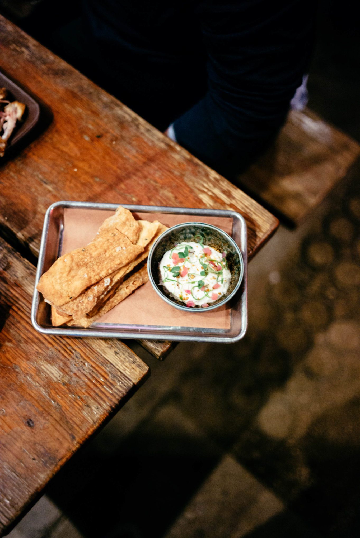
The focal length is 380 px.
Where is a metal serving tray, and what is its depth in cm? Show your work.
Location: (128, 329)
Endpoints: (37, 266), (246, 298)
Size in pixels = √((246 − 37)² + (298 − 266)²) = 211 px
Physical size ≈ 23.9 cm
Distance from the camera = focal length × physical size / size in pixels = 380 × 23.9 / 211 = 43.0 cm
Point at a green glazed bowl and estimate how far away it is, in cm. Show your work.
Location: (210, 240)
Endpoints: (149, 257), (242, 262)
Size in pixels = √((242 − 149)² + (262 − 257)²) = 93 px
Physical size ≈ 10.8 cm
Distance from the camera = focal length × physical size / size in pixels = 380 × 10.8 / 93 = 44.1 cm
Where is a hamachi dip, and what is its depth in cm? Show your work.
Location: (195, 273)
Endpoints: (160, 261), (228, 286)
Size in pixels = √((228 − 160)² + (286 − 261)²) = 72 px
Physical size ≈ 8.2 cm
Distance from the camera = focal length × physical size / size in pixels = 380 × 8.2 / 72 = 43.3 cm
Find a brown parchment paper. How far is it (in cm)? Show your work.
Location: (144, 294)
Endpoints: (64, 209), (226, 328)
Size in pixels = √((226 − 64)² + (328 − 209)²) = 201 px
Physical size ≈ 23.3 cm
Distance from the camera = focal length × physical size / size in pixels = 380 × 23.3 / 201 = 44.0 cm
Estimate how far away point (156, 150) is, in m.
0.53
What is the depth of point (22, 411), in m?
0.42
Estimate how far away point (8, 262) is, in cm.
47.7
